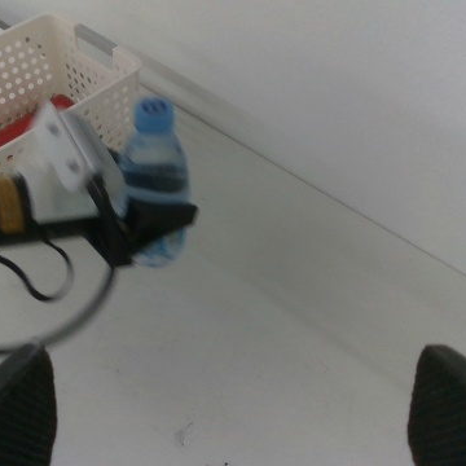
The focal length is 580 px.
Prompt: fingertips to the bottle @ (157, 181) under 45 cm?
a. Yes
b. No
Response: a

